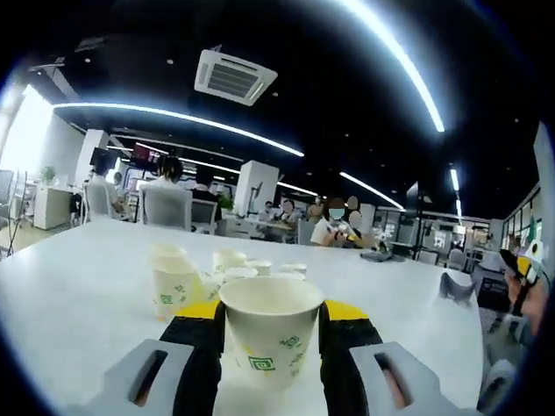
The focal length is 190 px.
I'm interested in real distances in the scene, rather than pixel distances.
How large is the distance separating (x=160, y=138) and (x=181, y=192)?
15.721 ft

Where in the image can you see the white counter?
[76,279]

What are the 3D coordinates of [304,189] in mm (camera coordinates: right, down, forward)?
(866, -604, 5895)

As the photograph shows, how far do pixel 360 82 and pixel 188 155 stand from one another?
5305 millimetres

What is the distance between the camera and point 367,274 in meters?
0.697

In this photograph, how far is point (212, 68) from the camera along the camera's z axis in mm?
1679

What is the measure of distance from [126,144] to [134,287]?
618.7 centimetres

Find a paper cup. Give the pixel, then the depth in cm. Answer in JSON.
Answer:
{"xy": [269, 339], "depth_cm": 8.4}

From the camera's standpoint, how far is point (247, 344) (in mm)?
88

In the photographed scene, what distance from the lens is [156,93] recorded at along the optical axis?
8.020 ft

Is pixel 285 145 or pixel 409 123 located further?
pixel 285 145

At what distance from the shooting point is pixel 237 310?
89 mm

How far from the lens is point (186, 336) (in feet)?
0.208

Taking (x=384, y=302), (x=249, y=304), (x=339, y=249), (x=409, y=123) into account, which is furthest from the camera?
(x=409, y=123)

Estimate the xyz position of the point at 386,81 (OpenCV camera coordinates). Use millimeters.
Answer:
(1290, -1535, 1551)

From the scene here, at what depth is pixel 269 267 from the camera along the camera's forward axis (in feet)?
1.081

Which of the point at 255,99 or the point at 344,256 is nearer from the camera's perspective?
the point at 344,256

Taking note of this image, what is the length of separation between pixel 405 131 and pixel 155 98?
456.7 cm

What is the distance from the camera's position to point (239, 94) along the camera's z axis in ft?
7.396
